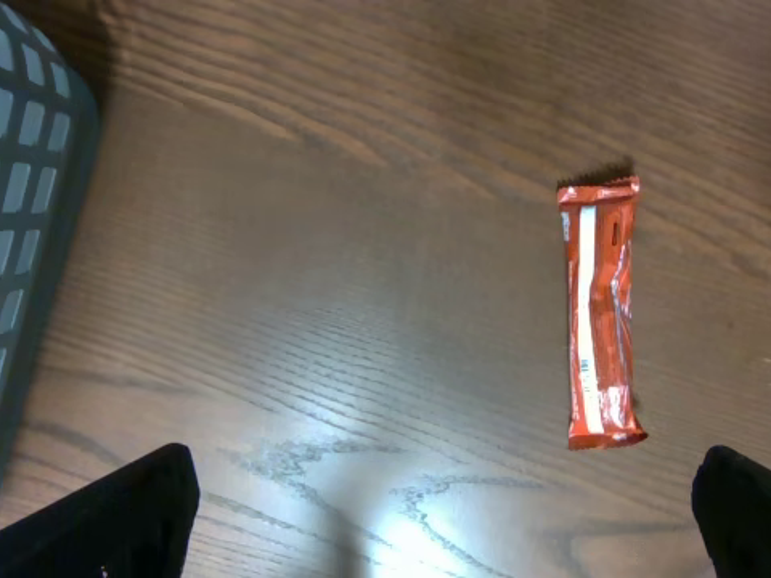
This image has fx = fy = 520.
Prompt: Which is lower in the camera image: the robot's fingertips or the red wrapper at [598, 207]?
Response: the robot's fingertips

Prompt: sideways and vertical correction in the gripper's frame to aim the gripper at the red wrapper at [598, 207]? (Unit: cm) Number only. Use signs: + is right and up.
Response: (10.2, -3.0)

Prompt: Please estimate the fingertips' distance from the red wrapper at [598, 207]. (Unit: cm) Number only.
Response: 28.1

